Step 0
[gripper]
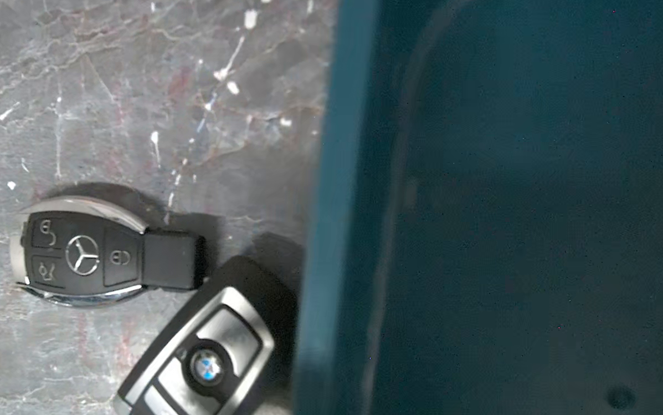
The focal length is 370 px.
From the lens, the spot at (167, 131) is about 5 inches away.
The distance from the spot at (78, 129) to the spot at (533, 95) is 6 inches.
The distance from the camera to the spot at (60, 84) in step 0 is 5 inches.
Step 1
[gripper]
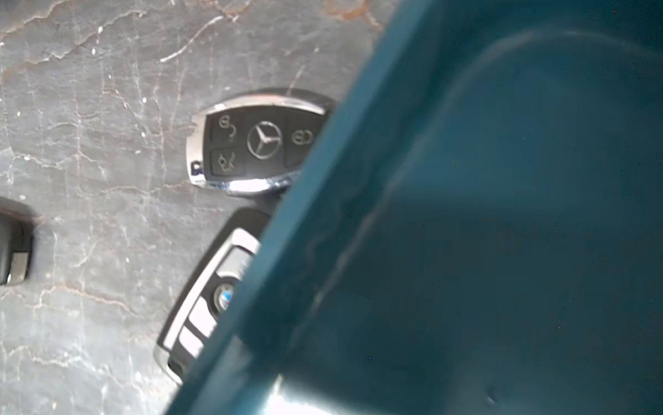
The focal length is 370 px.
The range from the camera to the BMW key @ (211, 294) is 5 inches.
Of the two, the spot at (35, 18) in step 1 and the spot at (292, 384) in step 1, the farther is the spot at (35, 18) in step 1.
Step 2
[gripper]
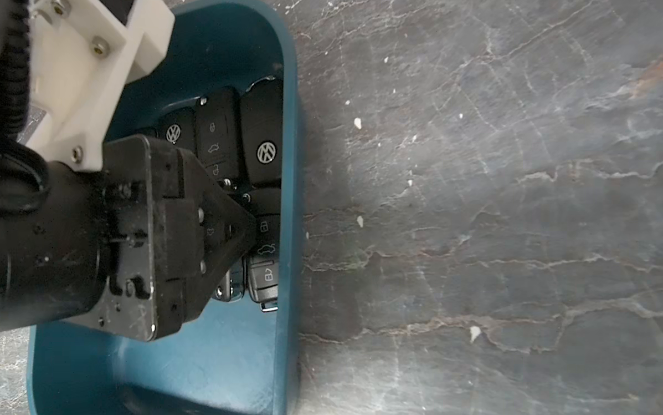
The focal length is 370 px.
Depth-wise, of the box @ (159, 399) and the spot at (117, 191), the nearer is the spot at (117, 191).
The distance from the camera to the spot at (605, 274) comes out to 8 inches.
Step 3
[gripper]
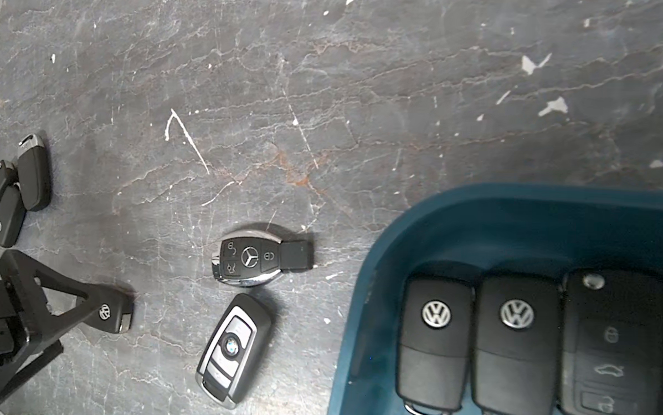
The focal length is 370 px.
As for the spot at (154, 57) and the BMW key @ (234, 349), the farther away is the spot at (154, 57).
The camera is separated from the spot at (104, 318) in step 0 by 5 inches.
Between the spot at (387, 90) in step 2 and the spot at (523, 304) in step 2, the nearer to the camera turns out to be the spot at (523, 304) in step 2.
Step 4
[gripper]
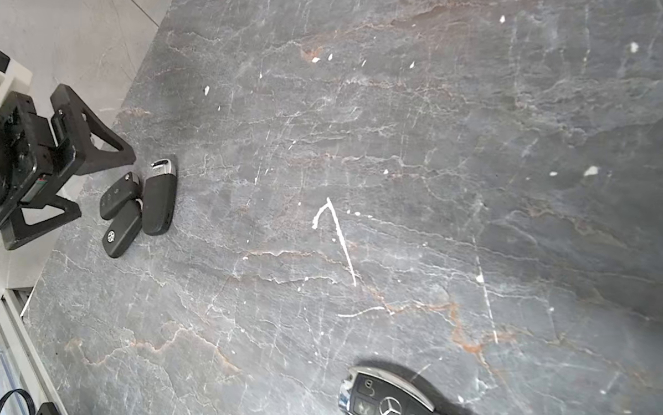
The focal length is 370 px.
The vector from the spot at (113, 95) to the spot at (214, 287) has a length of 15 inches.
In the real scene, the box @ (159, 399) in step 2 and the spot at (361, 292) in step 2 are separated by 6 inches, point to point.
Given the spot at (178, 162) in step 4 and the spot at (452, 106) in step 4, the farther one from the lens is the spot at (178, 162) in step 4.
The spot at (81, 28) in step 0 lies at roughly 5 inches from the camera.
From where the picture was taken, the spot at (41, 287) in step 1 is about 6 inches away.
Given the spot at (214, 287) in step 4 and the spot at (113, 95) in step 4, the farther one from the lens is the spot at (113, 95) in step 4.
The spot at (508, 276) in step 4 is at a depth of 10 inches.
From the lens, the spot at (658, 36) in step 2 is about 9 inches away.
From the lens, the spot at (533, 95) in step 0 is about 5 inches away.
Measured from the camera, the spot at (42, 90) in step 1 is 7 inches away.
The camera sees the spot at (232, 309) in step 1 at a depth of 3 inches.
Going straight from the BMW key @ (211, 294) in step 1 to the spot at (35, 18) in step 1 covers 6 inches.
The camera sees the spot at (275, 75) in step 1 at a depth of 6 inches.
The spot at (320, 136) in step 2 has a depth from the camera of 10 inches.
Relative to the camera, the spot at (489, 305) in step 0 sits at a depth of 5 inches.
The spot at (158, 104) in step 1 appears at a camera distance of 6 inches.
